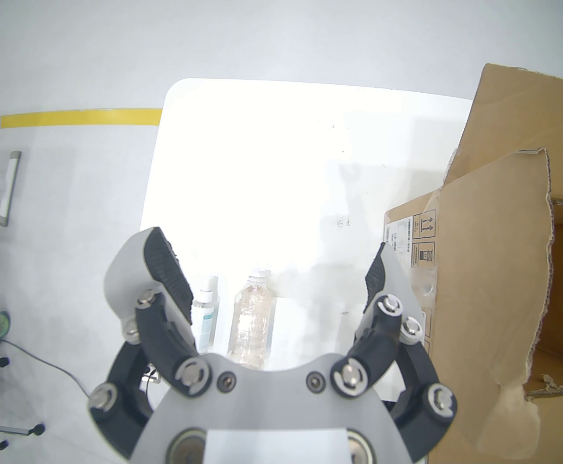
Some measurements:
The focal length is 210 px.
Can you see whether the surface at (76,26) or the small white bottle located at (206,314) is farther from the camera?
surface at (76,26)
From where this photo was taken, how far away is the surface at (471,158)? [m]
0.203
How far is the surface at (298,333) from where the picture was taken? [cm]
38.9
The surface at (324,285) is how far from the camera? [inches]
15.4
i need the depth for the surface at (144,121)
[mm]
1136
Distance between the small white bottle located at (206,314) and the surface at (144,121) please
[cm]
124.3
